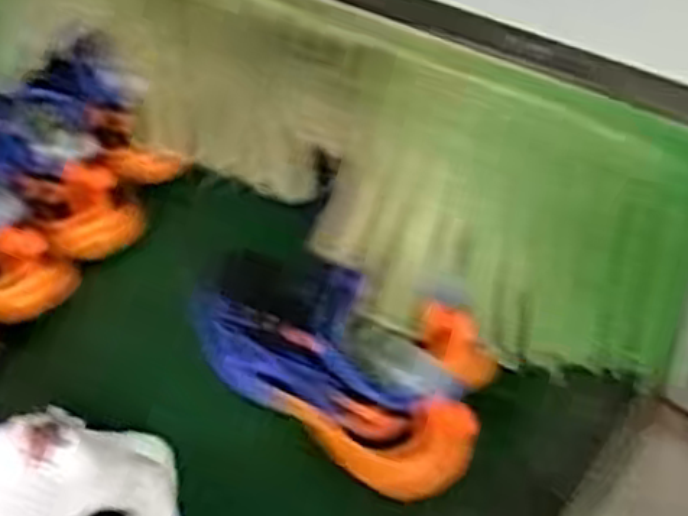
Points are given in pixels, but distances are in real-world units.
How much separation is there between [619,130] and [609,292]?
0.112 metres

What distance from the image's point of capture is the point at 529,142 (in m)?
0.656

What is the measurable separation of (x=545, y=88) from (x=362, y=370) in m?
0.216

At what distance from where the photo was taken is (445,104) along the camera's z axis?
2.248 feet

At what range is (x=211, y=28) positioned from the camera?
2.632ft

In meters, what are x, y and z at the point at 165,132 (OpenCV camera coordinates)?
(-0.156, -0.110, 0.888)

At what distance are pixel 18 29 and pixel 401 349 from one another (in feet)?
1.874

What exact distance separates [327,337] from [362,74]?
192mm

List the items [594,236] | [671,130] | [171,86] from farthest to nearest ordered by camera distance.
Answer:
[171,86] > [594,236] > [671,130]

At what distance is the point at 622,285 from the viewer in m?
0.656

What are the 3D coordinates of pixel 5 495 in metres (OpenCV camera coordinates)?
(-0.157, 0.110, 0.476)

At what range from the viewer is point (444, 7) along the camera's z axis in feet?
2.089

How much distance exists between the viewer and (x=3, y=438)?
1.656ft

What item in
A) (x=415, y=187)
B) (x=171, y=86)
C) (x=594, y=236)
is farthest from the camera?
(x=171, y=86)

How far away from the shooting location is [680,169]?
60.0 centimetres

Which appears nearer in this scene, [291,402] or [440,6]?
[440,6]

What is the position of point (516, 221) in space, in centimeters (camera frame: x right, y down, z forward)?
(11.6, -2.4, 68.1)

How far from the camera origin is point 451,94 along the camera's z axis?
0.680 metres

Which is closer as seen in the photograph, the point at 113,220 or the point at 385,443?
the point at 385,443

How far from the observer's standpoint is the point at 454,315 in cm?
68.8

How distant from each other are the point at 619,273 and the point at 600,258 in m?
0.015

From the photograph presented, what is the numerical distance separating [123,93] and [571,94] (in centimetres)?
43.9

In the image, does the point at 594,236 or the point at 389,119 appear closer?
the point at 594,236
